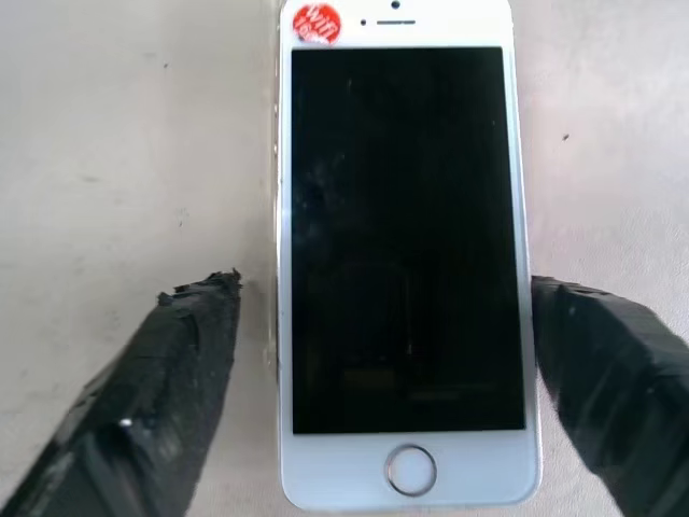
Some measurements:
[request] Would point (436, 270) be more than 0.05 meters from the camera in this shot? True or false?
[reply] True.
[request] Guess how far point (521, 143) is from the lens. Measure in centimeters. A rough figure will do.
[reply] 11 centimeters.
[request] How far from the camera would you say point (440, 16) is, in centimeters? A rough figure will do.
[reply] 10 centimeters.
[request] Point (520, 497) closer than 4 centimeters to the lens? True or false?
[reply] False.
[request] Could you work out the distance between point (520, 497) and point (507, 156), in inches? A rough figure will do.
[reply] 3 inches.
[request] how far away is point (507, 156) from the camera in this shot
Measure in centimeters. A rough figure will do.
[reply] 9 centimeters.
